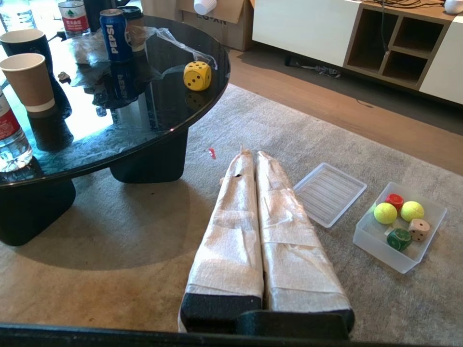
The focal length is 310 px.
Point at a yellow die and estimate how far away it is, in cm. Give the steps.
Location: (196, 73)
Opposite edges: (197, 61), (197, 90)
Size in the image = 90 - 61 = 29 px
Real size ≈ 6.4 cm
Depth = focal length × real size / size in the image = 310 × 6.4 / 29 = 68.4 cm
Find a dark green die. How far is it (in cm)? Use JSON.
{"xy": [400, 237], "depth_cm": 89.6}
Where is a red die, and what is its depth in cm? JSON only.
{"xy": [395, 200], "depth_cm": 100.5}
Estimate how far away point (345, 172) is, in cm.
118.0
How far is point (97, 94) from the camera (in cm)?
70.0
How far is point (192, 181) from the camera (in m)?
1.13
